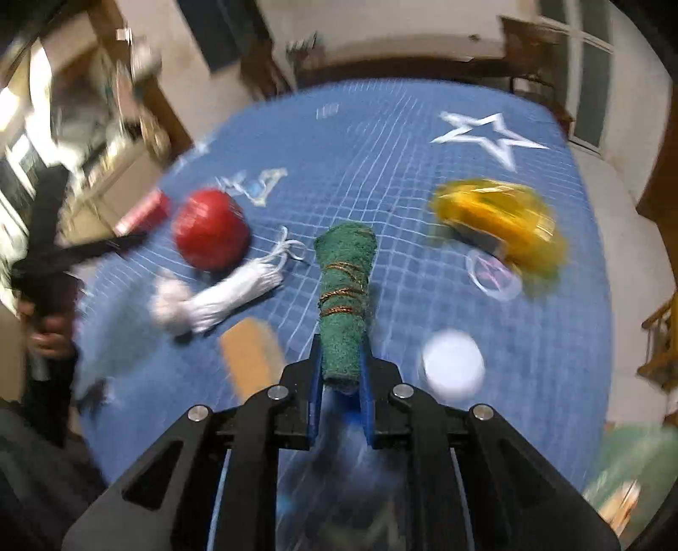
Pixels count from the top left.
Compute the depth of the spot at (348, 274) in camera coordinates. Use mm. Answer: 131 mm
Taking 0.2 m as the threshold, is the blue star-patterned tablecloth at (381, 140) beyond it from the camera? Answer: yes
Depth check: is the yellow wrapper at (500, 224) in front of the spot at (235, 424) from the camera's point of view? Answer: no
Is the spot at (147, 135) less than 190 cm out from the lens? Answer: yes
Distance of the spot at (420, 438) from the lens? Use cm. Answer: 5.7 cm
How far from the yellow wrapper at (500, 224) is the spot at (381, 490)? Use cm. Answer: 17.9 cm
